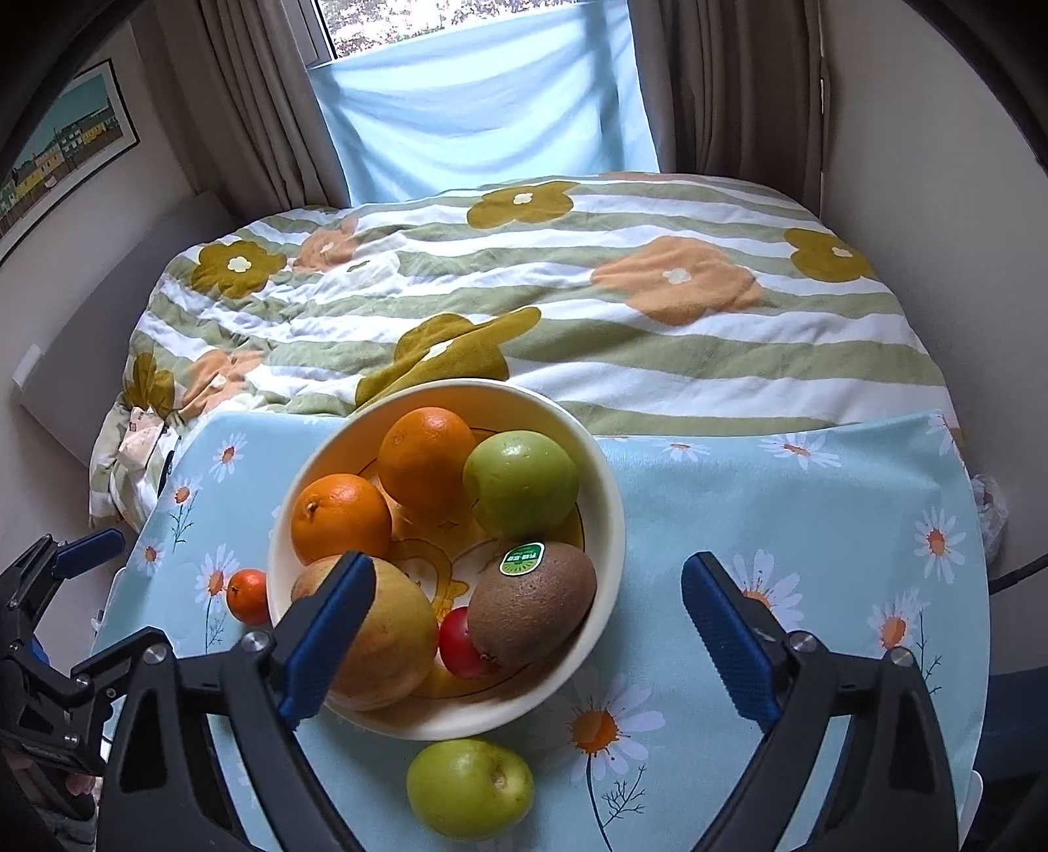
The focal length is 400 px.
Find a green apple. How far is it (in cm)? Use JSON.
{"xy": [467, 788], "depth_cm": 11.0}
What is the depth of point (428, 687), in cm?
16.8
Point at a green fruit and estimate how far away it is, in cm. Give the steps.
Location: (518, 477)
Edges: (466, 491), (578, 477)
Size in pixels = √((578 - 466)² + (491 - 477)²) = 113 px
True size ≈ 5.3 cm
Distance = focal length · true size / size in pixels = 400 · 5.3 / 113 = 18.8 cm
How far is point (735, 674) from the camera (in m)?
0.07
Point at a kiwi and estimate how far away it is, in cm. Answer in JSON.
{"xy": [518, 617], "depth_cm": 14.6}
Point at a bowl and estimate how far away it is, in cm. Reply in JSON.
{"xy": [445, 551], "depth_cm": 21.4}
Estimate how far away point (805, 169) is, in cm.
76.1
